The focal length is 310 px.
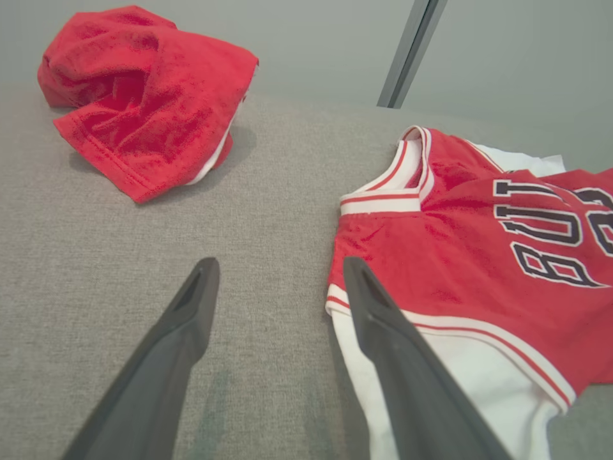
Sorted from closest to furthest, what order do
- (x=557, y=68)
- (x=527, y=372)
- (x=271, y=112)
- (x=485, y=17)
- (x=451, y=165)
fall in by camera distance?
(x=527, y=372)
(x=451, y=165)
(x=271, y=112)
(x=485, y=17)
(x=557, y=68)

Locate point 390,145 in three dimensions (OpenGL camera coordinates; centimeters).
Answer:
(9.0, 9.0, -34.4)

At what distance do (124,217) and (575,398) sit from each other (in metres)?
0.296

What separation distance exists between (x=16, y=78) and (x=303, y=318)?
784 millimetres

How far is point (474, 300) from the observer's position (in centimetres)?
20.1

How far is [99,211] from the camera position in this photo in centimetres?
20.9

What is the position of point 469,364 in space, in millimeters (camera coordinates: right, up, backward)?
(83, -69, -160)

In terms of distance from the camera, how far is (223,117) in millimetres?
224

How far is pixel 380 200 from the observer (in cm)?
22.5

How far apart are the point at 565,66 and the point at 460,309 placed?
0.857 meters

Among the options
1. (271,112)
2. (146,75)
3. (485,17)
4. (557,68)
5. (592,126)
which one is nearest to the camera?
(146,75)

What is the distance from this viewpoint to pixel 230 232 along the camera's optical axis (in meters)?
0.215

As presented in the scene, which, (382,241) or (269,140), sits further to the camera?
(269,140)

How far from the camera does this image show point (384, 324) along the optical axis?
7.6cm

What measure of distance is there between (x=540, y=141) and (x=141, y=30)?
0.510 m

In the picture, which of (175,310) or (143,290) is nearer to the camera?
(175,310)

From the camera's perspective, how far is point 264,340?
171 millimetres

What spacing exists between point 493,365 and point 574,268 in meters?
0.128

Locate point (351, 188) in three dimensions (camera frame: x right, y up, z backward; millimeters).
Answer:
(39, 36, -274)

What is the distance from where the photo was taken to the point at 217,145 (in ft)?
0.750

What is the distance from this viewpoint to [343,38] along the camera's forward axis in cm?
63.4

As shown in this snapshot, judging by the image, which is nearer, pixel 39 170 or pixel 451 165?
pixel 39 170

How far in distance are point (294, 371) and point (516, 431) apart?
0.407 feet
